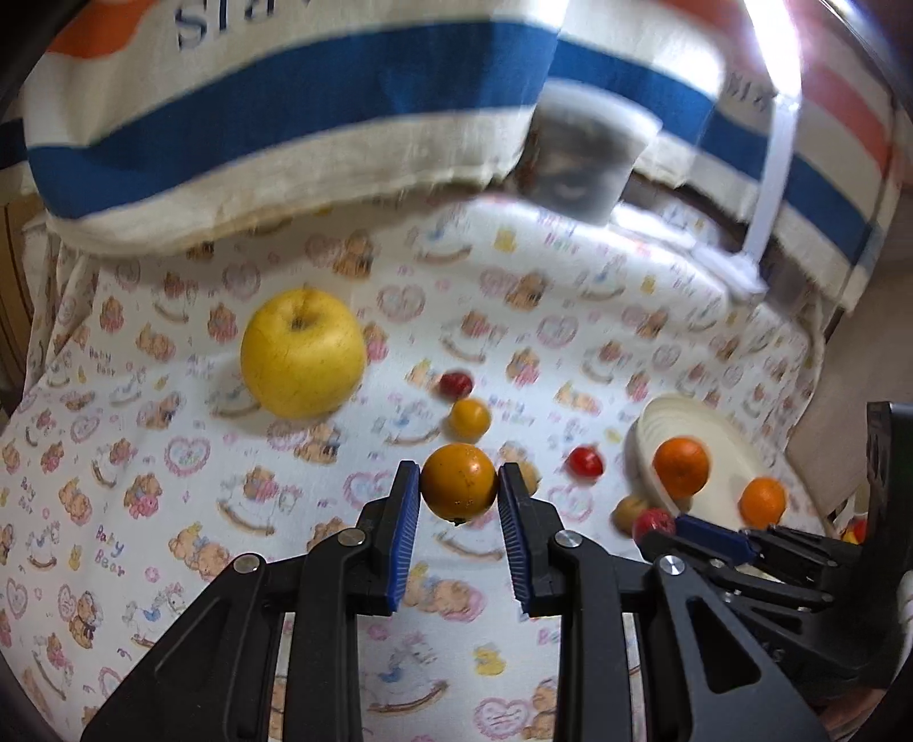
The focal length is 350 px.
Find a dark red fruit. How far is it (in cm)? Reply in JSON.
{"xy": [455, 384], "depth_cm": 26.5}
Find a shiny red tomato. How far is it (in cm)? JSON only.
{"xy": [585, 462], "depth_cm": 23.5}
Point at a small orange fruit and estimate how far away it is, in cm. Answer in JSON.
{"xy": [679, 462], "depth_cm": 21.7}
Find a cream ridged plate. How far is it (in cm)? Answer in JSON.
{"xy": [670, 415], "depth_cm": 30.7}
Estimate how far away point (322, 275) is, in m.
0.240
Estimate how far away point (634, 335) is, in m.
0.295
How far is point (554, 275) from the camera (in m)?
0.251
